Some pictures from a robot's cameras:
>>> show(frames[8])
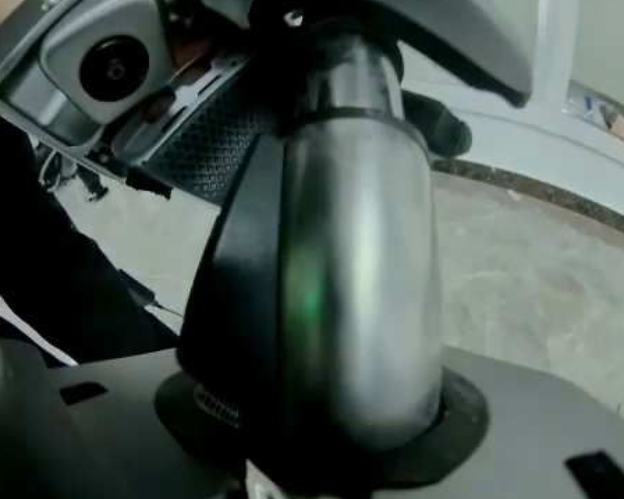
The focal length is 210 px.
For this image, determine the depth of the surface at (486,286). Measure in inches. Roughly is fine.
Its depth is about 19 inches.
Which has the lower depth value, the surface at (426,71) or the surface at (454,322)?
Pretty sure it's the surface at (454,322).
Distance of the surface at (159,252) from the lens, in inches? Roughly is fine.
Its depth is about 29 inches.
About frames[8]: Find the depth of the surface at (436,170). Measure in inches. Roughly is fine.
39 inches.
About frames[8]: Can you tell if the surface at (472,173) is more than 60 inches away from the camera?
No
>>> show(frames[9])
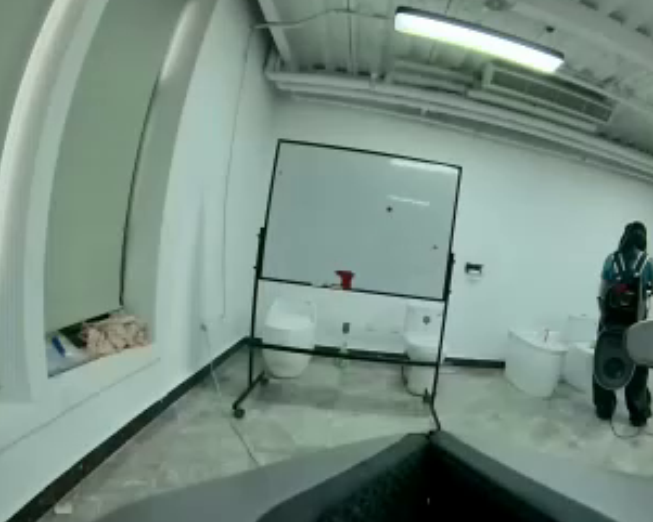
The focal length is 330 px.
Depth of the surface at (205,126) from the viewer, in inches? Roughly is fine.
I'd estimate 88 inches.
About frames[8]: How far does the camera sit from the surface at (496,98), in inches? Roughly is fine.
It's about 24 inches away.
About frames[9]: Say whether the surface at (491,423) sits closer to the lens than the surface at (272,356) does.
Yes
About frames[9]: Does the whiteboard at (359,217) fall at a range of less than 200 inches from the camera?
Yes
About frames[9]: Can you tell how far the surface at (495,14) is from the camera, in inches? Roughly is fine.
78 inches.
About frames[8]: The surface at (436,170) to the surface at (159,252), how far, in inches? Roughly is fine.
I get 54 inches.
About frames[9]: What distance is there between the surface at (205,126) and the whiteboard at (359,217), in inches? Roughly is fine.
I get 49 inches.
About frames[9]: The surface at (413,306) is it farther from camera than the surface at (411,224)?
Yes
